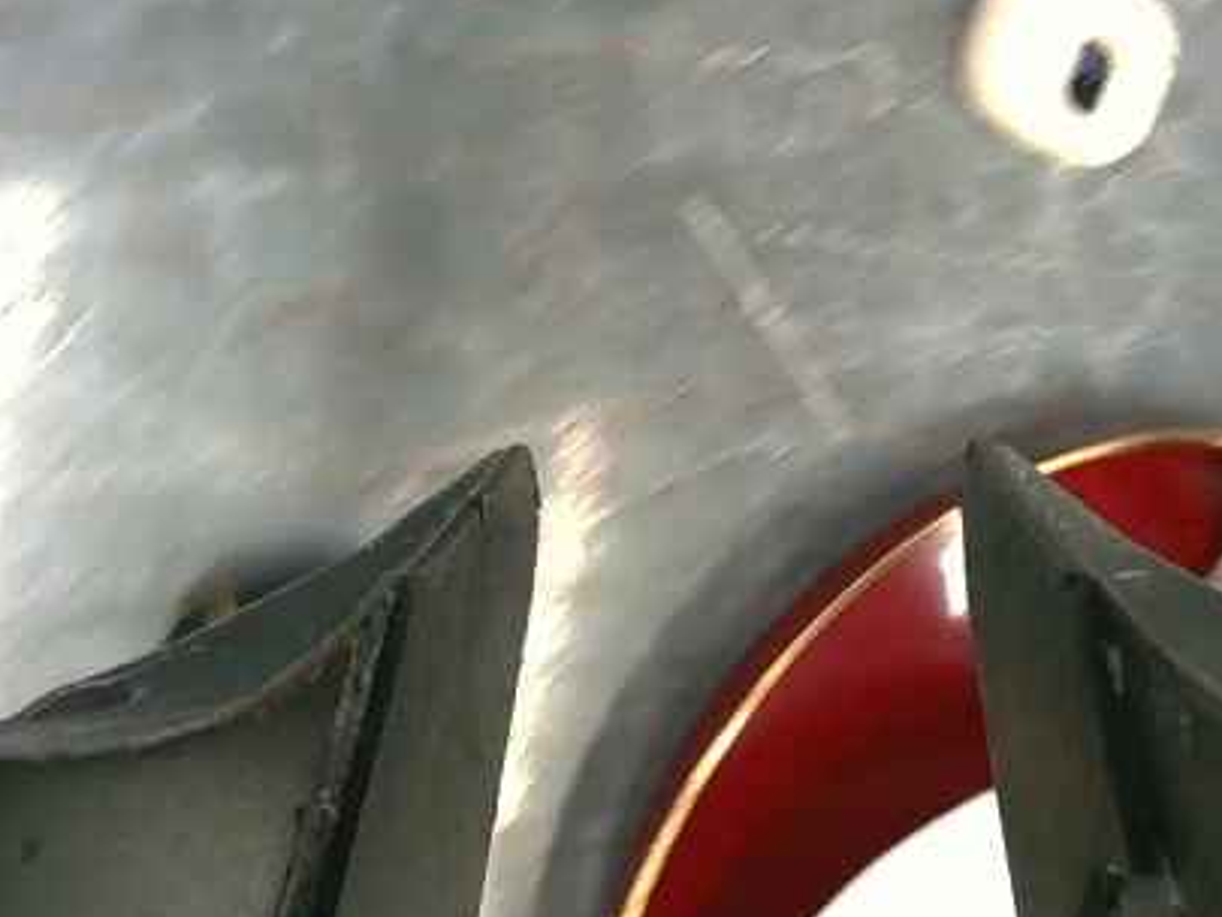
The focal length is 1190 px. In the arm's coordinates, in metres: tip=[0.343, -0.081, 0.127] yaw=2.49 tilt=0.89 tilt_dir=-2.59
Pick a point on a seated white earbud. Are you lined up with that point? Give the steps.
Seated white earbud: at (1069, 52)
Spot straight below the gripper: (539, 385)
Error right in the picture ≈ 0.118 m
Error up in the picture ≈ 0.074 m
Picture right, in the arm's axes = (cos(yaw), sin(yaw)) = (cos(2.49), sin(2.49)) = (-0.795, 0.606)
Picture up, in the arm's axes = (-sin(yaw), cos(yaw)) = (-0.606, -0.795)
Move = error right · picture right + error up · picture up = 0.118 · (-0.795, 0.606) + 0.074 · (-0.606, -0.795) = (-0.139, 0.013) m
Target = tip + move = (0.343, -0.081) + (-0.139, 0.013) = (0.204, -0.068) m
Distance to move = √((-0.139)² + 0.013²) = 0.140 m
Lined up (within 0.02 m)? 0.140 ≥ 0.02, so no
